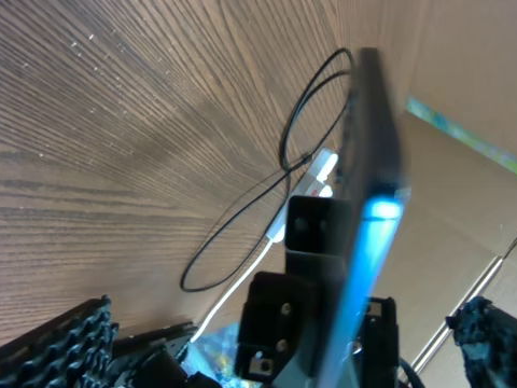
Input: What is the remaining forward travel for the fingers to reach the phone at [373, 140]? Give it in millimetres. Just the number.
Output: 9
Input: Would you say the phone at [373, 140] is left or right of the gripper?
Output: right
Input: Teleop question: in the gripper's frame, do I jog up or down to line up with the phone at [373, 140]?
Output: up
